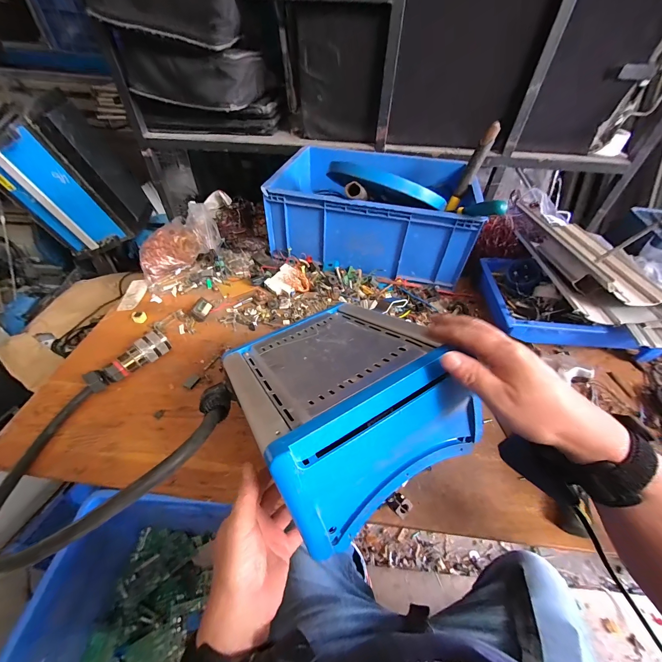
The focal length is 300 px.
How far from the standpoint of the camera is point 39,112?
850 millimetres

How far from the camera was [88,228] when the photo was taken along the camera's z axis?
3.371 ft

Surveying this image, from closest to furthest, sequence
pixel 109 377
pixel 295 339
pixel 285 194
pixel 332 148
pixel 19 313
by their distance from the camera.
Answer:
pixel 295 339 → pixel 109 377 → pixel 285 194 → pixel 332 148 → pixel 19 313

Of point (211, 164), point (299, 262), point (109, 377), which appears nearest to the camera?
point (109, 377)

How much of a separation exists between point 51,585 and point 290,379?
2.408 ft

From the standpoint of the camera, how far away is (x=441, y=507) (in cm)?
41.0

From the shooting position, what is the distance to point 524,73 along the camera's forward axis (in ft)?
2.364

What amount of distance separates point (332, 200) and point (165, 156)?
1132mm

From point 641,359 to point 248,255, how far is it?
85.3cm

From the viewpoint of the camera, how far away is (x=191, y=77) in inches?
29.94

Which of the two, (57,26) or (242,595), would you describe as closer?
(242,595)

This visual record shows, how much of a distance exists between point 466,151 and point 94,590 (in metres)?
1.444

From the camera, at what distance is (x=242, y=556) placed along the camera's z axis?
0.248m

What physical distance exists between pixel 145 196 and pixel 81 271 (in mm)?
394

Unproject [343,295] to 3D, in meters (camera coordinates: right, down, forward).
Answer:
(0.029, -0.080, 0.671)

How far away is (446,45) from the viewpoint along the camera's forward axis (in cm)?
81.2

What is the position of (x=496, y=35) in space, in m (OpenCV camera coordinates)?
(0.404, -0.724, 0.730)

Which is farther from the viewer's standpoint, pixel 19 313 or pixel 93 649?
pixel 19 313

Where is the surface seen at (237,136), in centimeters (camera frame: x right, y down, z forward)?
(-27.6, -57.6, 88.6)

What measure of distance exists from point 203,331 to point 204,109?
65.0 cm

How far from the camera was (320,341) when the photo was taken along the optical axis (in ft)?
1.285

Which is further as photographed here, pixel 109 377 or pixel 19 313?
pixel 19 313

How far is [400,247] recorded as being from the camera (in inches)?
26.10
